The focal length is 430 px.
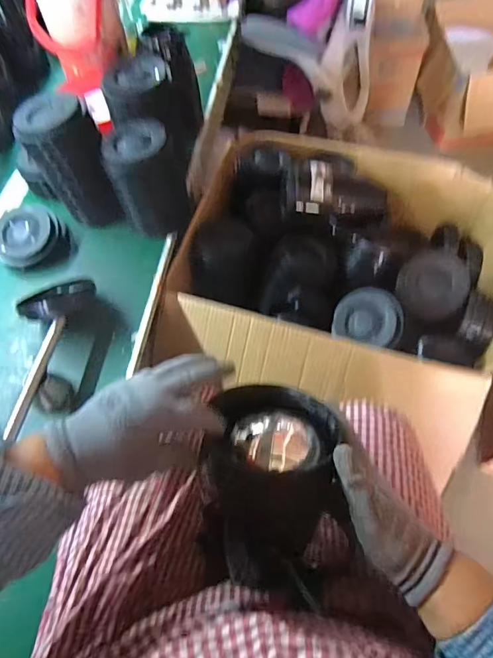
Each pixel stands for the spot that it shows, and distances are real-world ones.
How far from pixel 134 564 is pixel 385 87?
2.194m

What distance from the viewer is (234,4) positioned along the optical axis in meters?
1.217

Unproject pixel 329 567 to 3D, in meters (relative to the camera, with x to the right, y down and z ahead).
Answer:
(0.081, 0.233, 0.422)

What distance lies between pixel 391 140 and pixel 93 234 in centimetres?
184.3

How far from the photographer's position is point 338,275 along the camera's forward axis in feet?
2.740

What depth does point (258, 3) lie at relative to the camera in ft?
4.318

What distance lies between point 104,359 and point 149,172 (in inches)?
12.88

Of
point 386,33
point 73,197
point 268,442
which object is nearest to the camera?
point 268,442

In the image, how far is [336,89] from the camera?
1.337m

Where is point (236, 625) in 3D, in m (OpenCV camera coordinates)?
(-0.007, 0.202, 0.294)

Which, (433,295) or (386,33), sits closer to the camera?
(433,295)

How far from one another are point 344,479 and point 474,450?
3.494ft

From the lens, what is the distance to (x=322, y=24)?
47.73 inches

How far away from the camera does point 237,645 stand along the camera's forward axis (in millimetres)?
279

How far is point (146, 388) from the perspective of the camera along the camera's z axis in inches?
14.05

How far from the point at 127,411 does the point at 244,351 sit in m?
0.432

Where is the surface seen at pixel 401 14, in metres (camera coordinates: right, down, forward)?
(0.632, -1.277, 1.752)

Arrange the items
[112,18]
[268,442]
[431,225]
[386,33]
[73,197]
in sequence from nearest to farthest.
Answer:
[268,442] → [73,197] → [112,18] → [431,225] → [386,33]

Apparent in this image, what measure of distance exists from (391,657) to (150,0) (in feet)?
5.208

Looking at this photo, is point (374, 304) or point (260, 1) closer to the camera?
point (374, 304)

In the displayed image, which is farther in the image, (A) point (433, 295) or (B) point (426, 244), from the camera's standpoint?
(B) point (426, 244)

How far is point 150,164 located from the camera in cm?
73.4

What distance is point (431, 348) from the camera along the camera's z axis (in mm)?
744
